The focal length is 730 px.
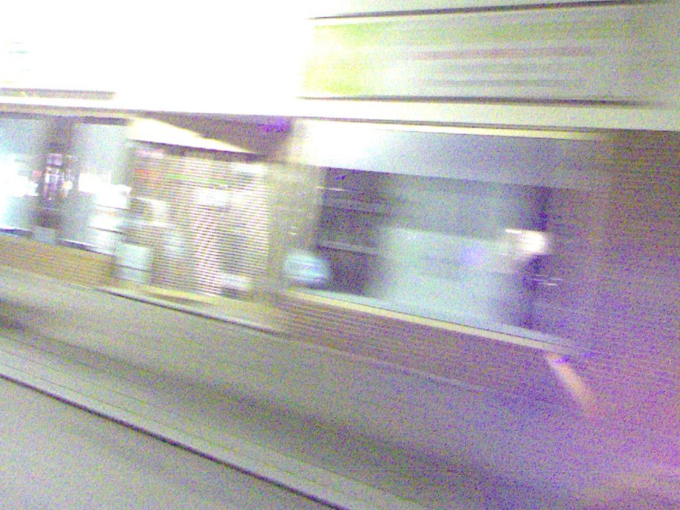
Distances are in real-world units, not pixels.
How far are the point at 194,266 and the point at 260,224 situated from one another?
45.4 inches

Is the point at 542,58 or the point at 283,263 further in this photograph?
the point at 283,263

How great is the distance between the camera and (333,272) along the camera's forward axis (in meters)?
11.2

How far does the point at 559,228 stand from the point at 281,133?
5.29 meters

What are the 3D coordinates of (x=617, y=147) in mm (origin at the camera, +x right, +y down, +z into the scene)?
(2541, -945, 6519)

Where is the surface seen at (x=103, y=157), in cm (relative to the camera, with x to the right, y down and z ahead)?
(-344, -138, 1079)

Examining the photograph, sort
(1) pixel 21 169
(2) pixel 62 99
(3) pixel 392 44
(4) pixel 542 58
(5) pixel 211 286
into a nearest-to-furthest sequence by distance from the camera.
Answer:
(4) pixel 542 58, (3) pixel 392 44, (5) pixel 211 286, (2) pixel 62 99, (1) pixel 21 169

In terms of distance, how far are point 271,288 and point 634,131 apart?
17.3 ft

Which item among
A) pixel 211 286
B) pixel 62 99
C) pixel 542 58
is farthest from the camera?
pixel 62 99

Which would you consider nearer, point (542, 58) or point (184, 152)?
point (542, 58)

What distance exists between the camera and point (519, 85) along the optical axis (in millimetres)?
7040

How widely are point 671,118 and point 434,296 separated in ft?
10.4

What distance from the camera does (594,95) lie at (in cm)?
663

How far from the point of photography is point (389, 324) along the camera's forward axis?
774 cm

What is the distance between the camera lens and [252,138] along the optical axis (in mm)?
9794

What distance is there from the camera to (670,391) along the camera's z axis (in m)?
6.17

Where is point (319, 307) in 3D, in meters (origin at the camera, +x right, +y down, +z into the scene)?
(-0.22, 0.56, 8.27)

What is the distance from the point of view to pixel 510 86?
7.10 m

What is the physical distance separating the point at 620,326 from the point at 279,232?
4.94 metres

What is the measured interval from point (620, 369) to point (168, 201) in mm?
6458

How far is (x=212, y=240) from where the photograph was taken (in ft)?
33.1

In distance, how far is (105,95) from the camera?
10537 mm
